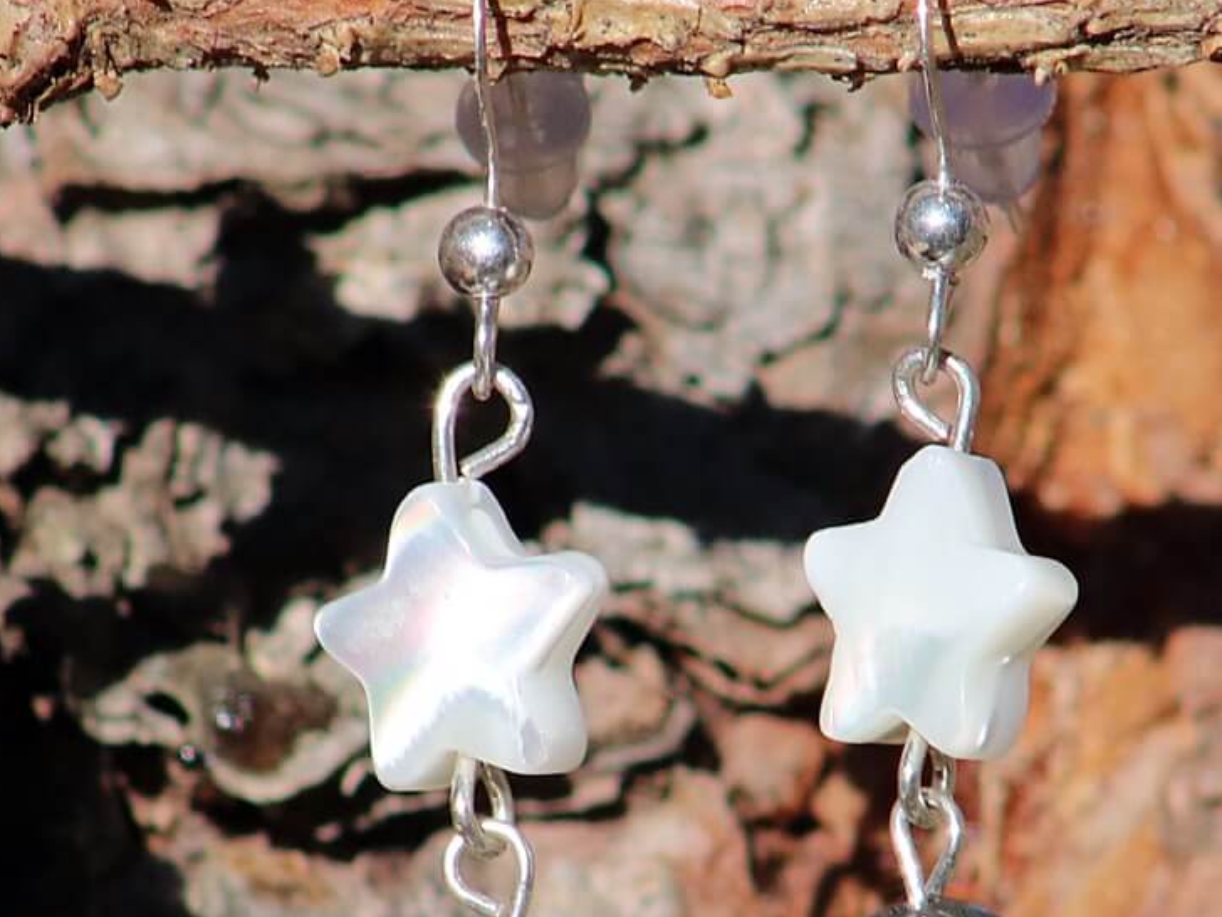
what depth is the silver wire link at x=925, y=815 at
Answer: In this image, the depth of the silver wire link at x=925, y=815 is roughly 0.127 metres.
what depth is the silver earring at x=467, y=721 at
Answer: In this image, the depth of the silver earring at x=467, y=721 is roughly 0.121 metres.
what depth is the silver ear wire at x=940, y=200 at
Answer: In this image, the depth of the silver ear wire at x=940, y=200 is roughly 0.126 metres.
